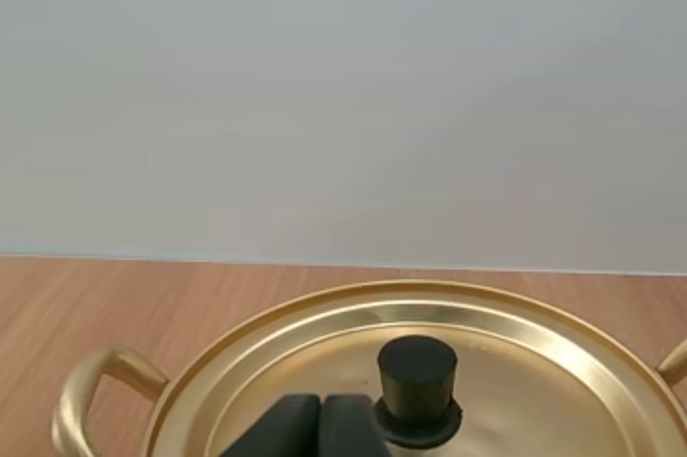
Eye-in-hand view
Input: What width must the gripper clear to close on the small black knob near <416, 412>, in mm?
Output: approx. 20 millimetres
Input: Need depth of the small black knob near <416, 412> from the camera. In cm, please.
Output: approx. 21.8 centimetres
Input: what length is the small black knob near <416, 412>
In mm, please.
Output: approx. 33 millimetres
